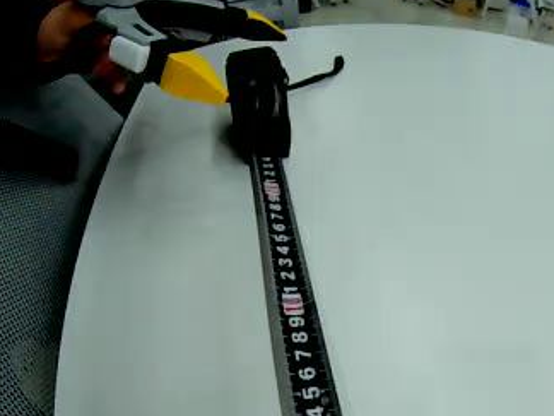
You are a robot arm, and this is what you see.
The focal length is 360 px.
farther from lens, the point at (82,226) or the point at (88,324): The point at (82,226).
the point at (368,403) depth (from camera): 5.9 in.
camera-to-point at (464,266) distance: 7.7 in.
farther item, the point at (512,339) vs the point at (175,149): The point at (175,149).
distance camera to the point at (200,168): 12.1 in.
